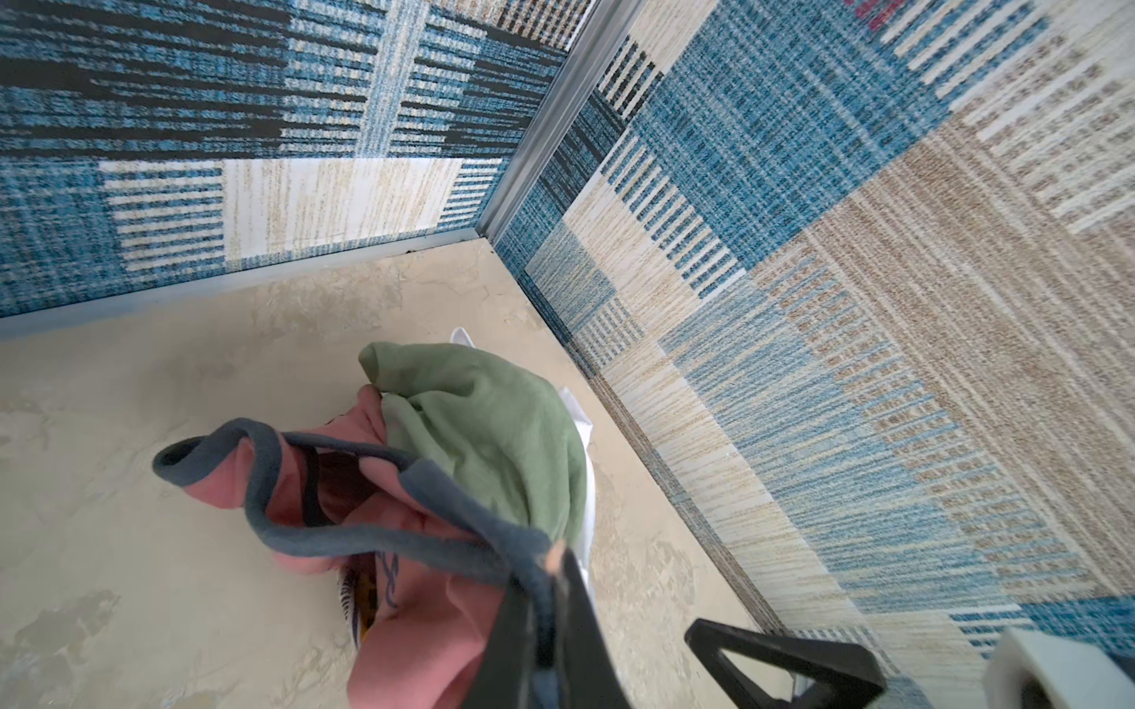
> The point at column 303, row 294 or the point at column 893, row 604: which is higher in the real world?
It's the point at column 893, row 604.
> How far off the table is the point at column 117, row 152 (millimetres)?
Its height is 110 millimetres.
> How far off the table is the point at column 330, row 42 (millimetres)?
It's 203 millimetres up.
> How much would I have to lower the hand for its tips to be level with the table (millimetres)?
I'd estimate 289 millimetres.
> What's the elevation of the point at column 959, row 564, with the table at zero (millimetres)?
Its height is 221 millimetres.
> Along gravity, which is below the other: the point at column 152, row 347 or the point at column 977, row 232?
It's the point at column 152, row 347.
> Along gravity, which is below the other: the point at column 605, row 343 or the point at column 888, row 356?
It's the point at column 605, row 343.
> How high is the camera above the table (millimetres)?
The camera is at 379 millimetres.
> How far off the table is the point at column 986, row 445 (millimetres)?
It's 306 millimetres up.
